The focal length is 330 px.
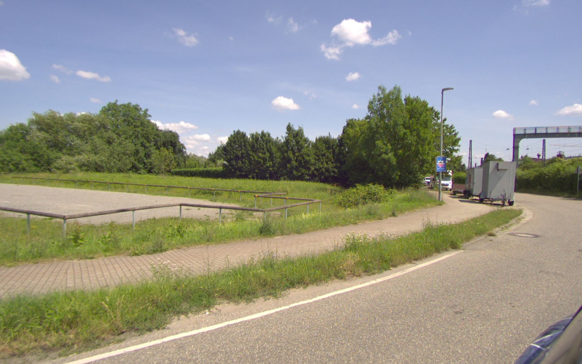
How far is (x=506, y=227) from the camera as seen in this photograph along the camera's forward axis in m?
11.3

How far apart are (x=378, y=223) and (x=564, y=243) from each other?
514 centimetres

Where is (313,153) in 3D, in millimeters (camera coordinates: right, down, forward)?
(3989, -4812, 58084)

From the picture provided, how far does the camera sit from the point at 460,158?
130 feet

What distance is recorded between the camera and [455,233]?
26.6 feet

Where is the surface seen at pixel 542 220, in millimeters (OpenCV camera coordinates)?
(9696, 1431, 13185)

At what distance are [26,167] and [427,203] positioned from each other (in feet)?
216

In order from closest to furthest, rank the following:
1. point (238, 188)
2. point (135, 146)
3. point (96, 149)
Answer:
point (238, 188) < point (96, 149) < point (135, 146)

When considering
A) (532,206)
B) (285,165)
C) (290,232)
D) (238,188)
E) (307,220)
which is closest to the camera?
(290,232)

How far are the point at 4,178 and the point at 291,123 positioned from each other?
47227 millimetres

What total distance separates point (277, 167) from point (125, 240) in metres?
48.8

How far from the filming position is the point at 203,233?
871 cm

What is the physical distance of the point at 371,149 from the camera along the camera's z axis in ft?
102

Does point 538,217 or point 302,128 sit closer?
point 538,217

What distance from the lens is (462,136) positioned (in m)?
39.2

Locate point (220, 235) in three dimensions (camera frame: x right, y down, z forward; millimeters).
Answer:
(-1892, 1383, 8726)

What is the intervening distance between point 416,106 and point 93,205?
89.8 ft

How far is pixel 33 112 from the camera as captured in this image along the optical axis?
62.5 m

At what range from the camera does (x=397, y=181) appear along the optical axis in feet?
101

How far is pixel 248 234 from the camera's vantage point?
9129 millimetres

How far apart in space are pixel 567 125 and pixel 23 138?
9388 centimetres

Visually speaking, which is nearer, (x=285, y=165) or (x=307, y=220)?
(x=307, y=220)

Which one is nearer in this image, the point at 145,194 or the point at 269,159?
the point at 145,194
